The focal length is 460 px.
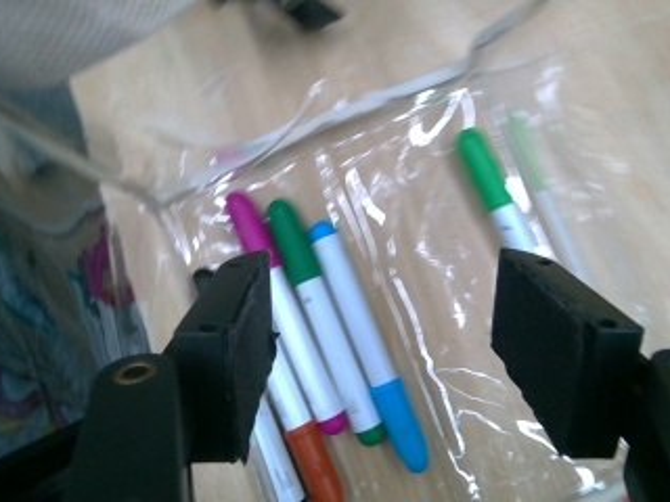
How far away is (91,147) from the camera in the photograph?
26.1 centimetres

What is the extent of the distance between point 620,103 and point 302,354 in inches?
9.03

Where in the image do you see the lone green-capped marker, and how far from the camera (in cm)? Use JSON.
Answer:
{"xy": [493, 189], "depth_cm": 23.8}

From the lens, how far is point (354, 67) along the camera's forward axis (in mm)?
264

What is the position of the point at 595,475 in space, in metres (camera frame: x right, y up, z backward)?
(0.134, -0.116, -0.230)

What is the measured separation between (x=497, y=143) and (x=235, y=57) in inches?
6.26

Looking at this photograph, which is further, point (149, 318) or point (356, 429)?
point (149, 318)

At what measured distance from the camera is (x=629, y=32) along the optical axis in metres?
0.263

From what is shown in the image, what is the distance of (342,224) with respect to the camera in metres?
0.252

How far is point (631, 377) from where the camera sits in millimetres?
69

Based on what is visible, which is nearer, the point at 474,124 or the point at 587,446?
the point at 587,446

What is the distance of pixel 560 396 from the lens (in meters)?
0.076

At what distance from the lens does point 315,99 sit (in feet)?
0.859

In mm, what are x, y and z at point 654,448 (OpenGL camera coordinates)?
(45, -28, -63)

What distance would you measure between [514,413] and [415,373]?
56 mm

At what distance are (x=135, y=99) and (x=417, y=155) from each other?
0.543 feet

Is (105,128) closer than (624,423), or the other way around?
(624,423)

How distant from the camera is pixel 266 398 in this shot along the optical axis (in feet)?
0.758
